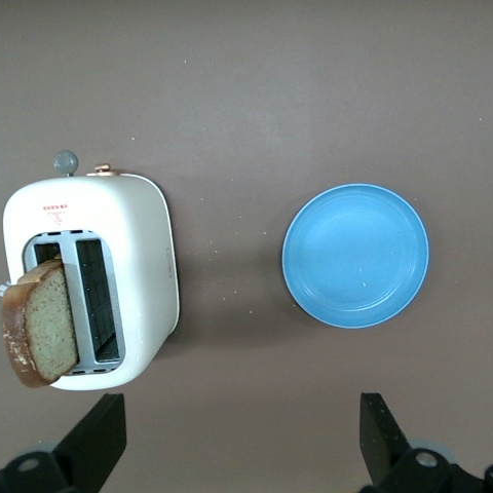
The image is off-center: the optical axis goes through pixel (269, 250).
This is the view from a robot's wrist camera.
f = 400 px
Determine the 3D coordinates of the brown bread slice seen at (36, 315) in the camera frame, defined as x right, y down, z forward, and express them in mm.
(-204, 56, 346)
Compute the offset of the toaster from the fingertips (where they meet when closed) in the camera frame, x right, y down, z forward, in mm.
(-152, -93, 222)
